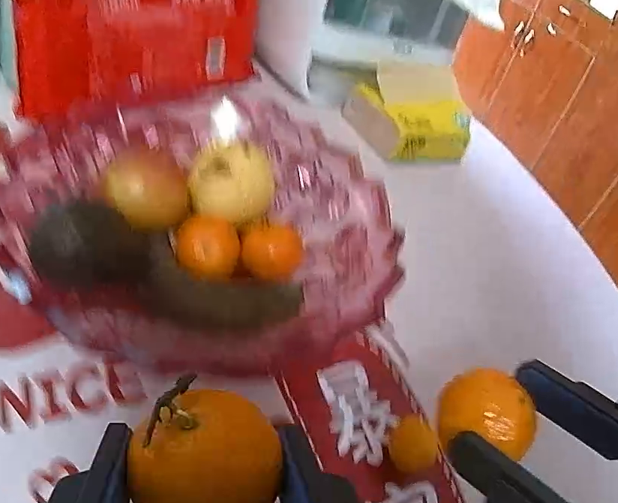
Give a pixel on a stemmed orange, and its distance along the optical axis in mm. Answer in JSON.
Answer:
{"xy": [204, 465], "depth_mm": 90}

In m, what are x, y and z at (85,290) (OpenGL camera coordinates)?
(-0.119, -0.019, -0.226)

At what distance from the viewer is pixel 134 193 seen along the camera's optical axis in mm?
287

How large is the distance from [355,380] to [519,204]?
1.300ft

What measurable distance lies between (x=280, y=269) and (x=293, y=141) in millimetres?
129

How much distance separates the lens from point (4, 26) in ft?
1.250

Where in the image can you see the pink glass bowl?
(358, 270)

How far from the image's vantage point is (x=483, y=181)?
1.894 ft

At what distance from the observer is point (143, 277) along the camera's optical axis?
272 millimetres

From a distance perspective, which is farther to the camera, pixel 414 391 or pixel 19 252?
pixel 414 391

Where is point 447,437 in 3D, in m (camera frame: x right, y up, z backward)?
(0.051, -0.061, -0.147)

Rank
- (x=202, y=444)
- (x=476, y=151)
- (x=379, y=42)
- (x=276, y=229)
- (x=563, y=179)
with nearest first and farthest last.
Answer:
(x=202, y=444) < (x=276, y=229) < (x=379, y=42) < (x=476, y=151) < (x=563, y=179)

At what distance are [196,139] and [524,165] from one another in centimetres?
191.0

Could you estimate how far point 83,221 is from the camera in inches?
8.65

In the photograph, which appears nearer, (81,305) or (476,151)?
(81,305)

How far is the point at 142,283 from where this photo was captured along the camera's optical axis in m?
0.272

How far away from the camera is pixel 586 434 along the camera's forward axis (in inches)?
5.53

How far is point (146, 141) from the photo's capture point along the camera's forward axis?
0.361 meters

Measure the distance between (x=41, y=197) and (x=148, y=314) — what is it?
0.115 m
